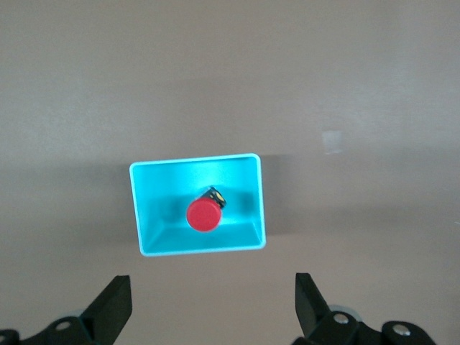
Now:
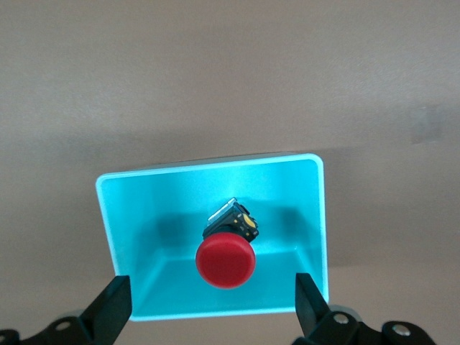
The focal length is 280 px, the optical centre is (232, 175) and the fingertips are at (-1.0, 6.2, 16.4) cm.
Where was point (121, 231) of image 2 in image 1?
[141, 201]
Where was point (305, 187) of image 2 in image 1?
[253, 176]
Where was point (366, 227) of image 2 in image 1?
[296, 207]
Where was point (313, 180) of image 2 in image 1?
[255, 170]
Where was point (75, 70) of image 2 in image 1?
[112, 101]
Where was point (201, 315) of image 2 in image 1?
[188, 251]
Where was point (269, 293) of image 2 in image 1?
[232, 241]
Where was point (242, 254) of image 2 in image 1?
[213, 211]
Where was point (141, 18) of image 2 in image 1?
[157, 71]
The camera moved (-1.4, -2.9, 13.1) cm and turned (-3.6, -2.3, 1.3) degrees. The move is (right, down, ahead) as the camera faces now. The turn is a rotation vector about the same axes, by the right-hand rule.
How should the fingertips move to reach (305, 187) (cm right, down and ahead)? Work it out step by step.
Match in image 1: (253, 176)
Lens distortion: small
Without the rotation = (253, 176) rotated by (3.6, 2.3, -1.3) degrees = (264, 158)
Shift in x = 264 - 305 = -41 px
Pixels from centre = 264 - 232 = 32 px
Depth = (focal length * move right - pixels from centre * move ahead) / shift = (280 * (-1.4) - 32 * 13.1) / (-41) = (-392 - 419.2) / (-41) = -811.2 / (-41) = 19.8 cm
Right of the camera = (x - centre x) * depth / focal length = (305 - 232) * 19.8 / 280 = 5.2 cm
Down from the camera = (y - centre y) * depth / focal length = (187 - 175) * 19.8 / 280 = 0.8 cm
Offset = (right, down, depth) - fingertips = (5.2, 0.8, 19.8) - (-1.0, 6.2, 16.4) = (6.2, -5.4, 3.4) cm
Is that point where the fingertips would close? no
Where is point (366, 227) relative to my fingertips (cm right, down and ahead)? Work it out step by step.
Match in image 1: (296, 207)
Lens distortion: small
Without the rotation = (296, 207) rotated by (3.6, 2.3, -1.3) degrees = (308, 188)
Shift in x = 308 - 366 = -58 px
Pixels from centre = 308 - 232 = 76 px
Depth = (focal length * move right - pixels from centre * move ahead) / shift = (280 * (-1.4) - 76 * 13.1) / (-58) = (-392 - 995.6) / (-58) = -1387.6 / (-58) = 23.9 cm
Right of the camera = (x - centre x) * depth / focal length = (366 - 232) * 23.9 / 280 = 11.4 cm
Down from the camera = (y - centre y) * depth / focal length = (227 - 175) * 23.9 / 280 = 4.4 cm
Offset = (right, down, depth) - fingertips = (11.4, 4.4, 23.9) - (-1.0, 6.2, 16.4) = (12.4, -1.8, 7.5) cm
Is that point where the fingertips would close? no
